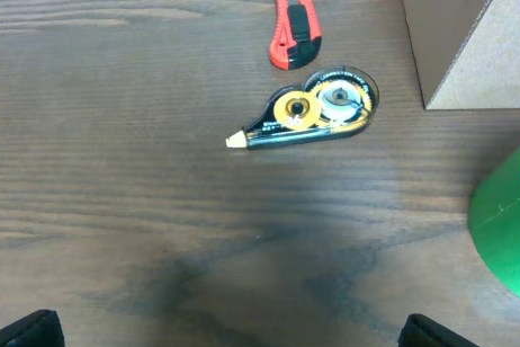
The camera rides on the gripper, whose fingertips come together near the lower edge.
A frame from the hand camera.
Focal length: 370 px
From the tips of the fingers, how far is it to the red utility knife in millimeters?
238 millimetres
